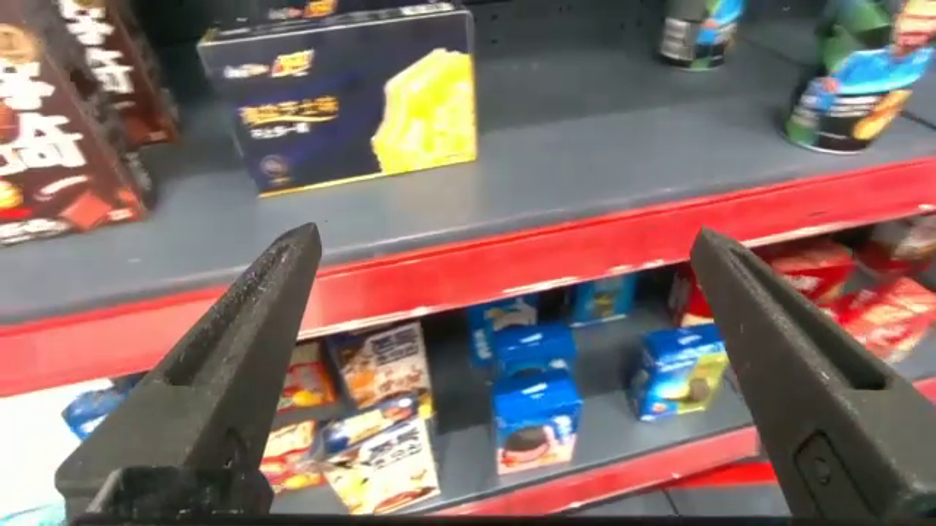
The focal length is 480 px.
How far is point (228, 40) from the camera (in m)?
0.26
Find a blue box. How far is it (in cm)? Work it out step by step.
Location: (344, 95)
Edges: (233, 114), (475, 81)
Size in pixels = sqrt((475 - 233)^2 + (114 - 81)^2) = 244 px
True size ≈ 15.0 cm
Depth = focal length * true size / size in pixels = 480 * 15.0 / 244 = 29.5 cm
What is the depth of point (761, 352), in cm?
9.6
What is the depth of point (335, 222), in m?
0.29
